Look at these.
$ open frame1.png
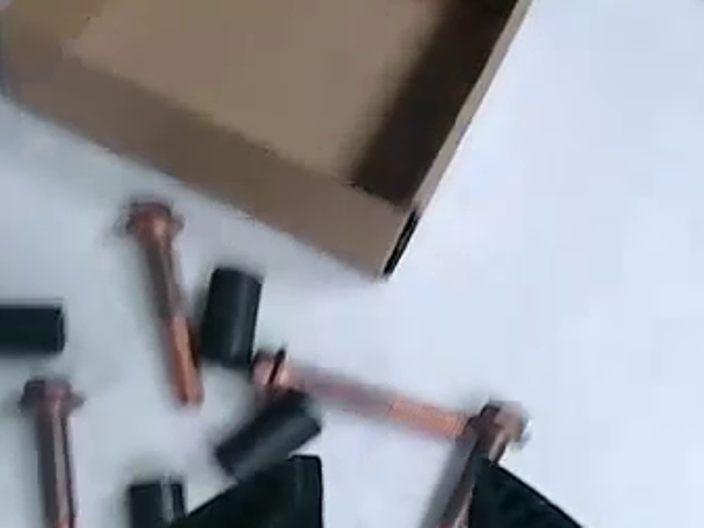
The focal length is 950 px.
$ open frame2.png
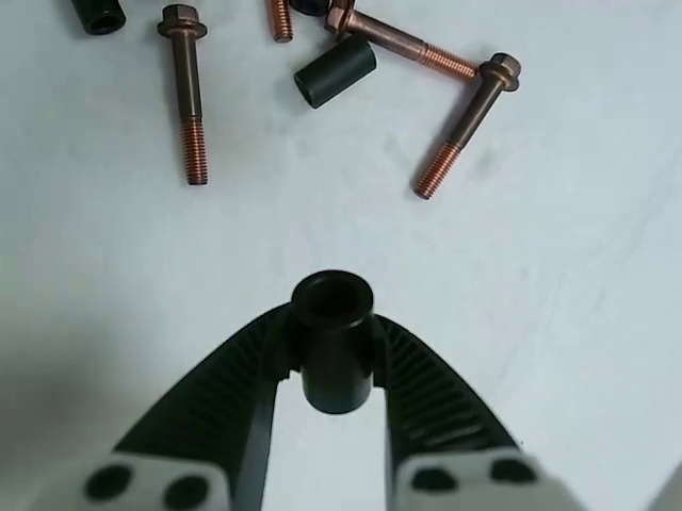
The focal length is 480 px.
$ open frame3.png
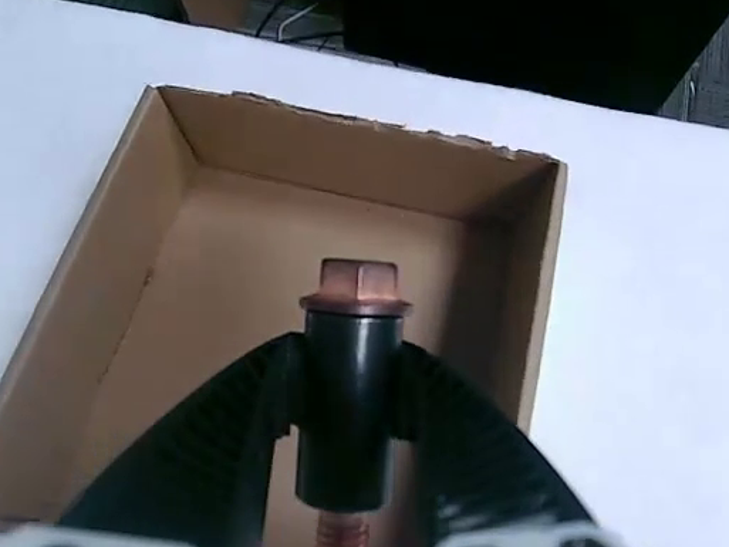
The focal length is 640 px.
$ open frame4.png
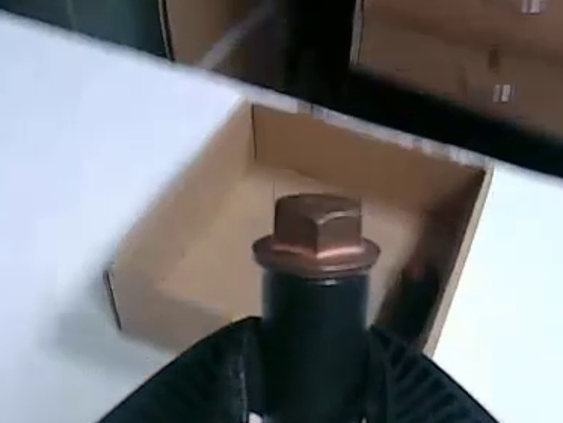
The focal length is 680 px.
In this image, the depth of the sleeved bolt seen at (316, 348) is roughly 11.9 centimeters.
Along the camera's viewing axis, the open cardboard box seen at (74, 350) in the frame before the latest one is 22.2 centimeters out.
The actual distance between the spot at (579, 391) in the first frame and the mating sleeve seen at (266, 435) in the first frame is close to 11.0 centimeters.
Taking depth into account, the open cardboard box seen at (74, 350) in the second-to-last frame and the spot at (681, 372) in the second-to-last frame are 21.5 centimeters apart.
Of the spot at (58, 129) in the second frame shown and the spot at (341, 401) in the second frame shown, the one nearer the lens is the spot at (341, 401) in the second frame shown.
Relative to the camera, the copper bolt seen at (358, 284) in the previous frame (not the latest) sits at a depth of 12.5 centimeters.
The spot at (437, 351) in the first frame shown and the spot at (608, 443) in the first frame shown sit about 6.5 centimeters from each other.
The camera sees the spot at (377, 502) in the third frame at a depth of 13.0 centimeters.
